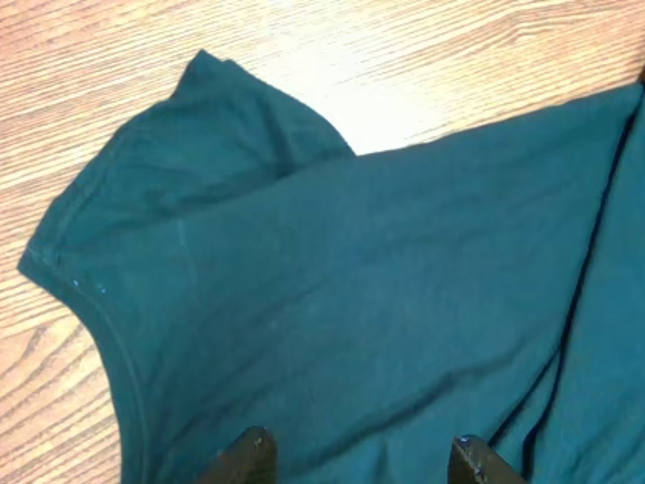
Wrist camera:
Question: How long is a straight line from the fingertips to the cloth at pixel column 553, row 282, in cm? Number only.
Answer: 30.2

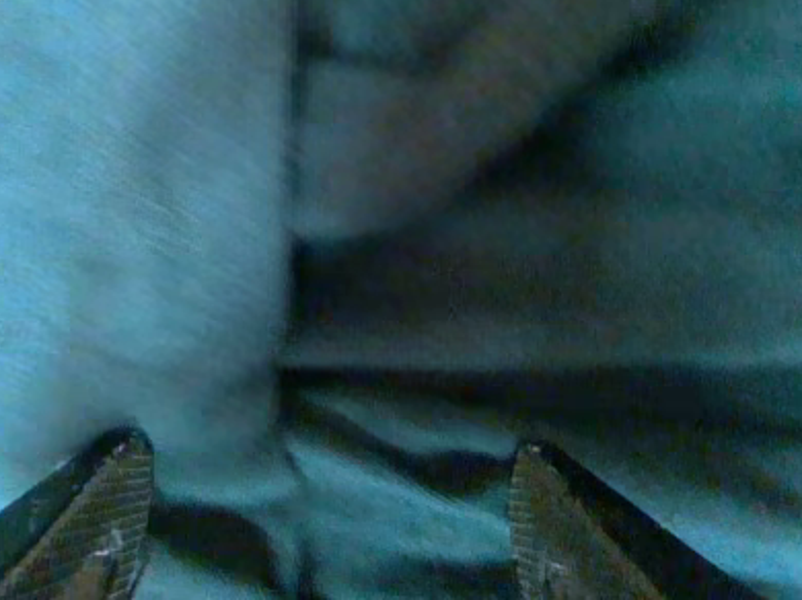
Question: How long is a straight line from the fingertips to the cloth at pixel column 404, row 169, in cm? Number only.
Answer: 4.5

